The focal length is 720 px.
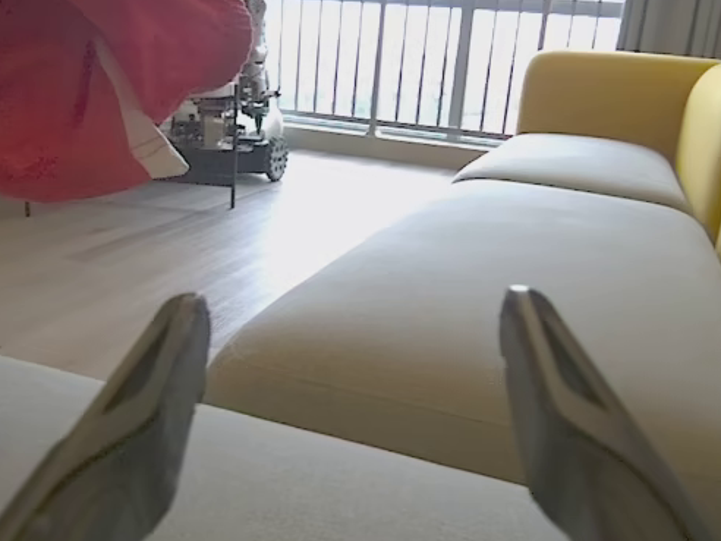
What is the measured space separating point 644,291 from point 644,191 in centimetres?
78.5

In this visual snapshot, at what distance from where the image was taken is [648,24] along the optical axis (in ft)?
10.198

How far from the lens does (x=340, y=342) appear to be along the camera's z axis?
715mm

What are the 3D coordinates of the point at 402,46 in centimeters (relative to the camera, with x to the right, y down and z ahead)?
(22.2, -116.0, 370.8)

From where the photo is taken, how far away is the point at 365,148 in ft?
12.558

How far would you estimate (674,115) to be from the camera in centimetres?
236.1

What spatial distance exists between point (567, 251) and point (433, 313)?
13.93 inches

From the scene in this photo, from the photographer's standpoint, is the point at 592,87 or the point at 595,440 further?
the point at 592,87

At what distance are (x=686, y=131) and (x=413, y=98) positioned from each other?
180.3 cm

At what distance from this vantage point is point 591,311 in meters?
0.831

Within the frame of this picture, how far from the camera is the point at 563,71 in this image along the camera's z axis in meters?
2.584

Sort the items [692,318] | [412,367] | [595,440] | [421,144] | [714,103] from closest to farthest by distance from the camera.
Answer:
[595,440]
[412,367]
[692,318]
[714,103]
[421,144]

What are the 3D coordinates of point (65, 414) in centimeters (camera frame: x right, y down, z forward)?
(-19.5, 9.5, 49.0)

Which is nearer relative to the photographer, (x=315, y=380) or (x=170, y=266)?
(x=315, y=380)

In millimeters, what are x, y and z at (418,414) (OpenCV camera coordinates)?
(50, 122, 647)

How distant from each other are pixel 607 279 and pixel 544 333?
2.957 feet

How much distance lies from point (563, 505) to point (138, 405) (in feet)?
0.158

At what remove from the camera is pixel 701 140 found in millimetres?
1790

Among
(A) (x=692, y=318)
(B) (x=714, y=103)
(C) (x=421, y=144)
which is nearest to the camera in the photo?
(A) (x=692, y=318)

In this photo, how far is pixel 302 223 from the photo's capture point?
2.479 metres

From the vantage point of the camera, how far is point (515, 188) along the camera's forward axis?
147.1 centimetres

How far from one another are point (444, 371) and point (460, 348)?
40mm
